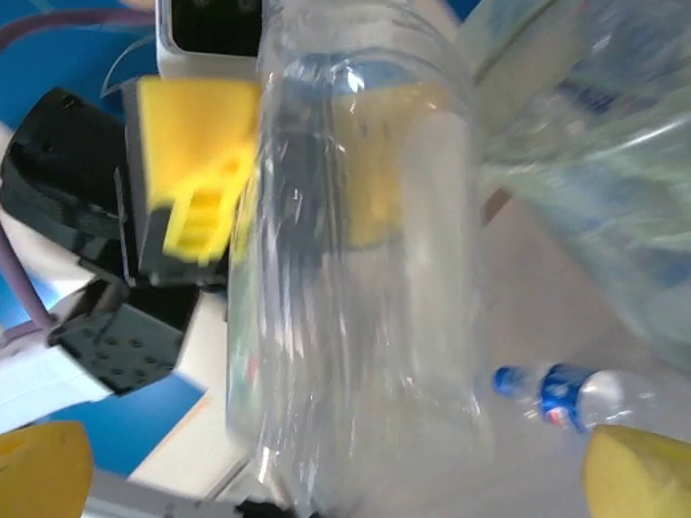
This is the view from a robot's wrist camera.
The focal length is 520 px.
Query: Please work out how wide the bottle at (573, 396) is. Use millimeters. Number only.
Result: 53
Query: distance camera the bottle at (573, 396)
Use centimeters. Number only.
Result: 43.6
